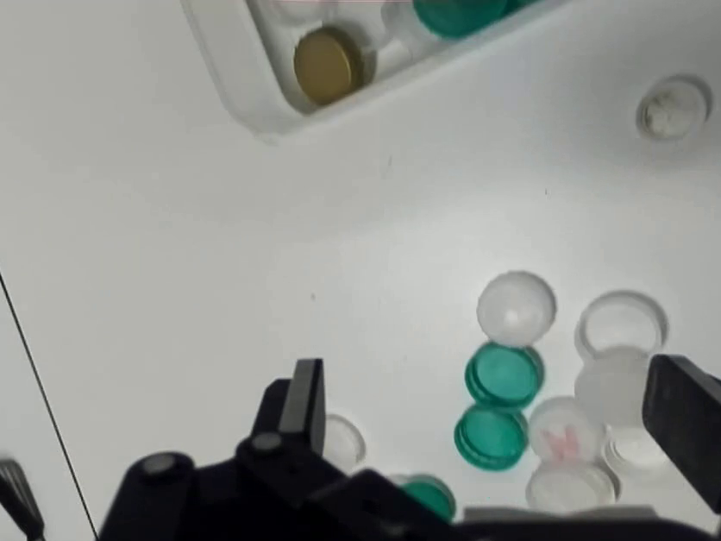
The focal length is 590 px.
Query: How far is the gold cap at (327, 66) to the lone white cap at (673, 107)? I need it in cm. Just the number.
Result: 16.3
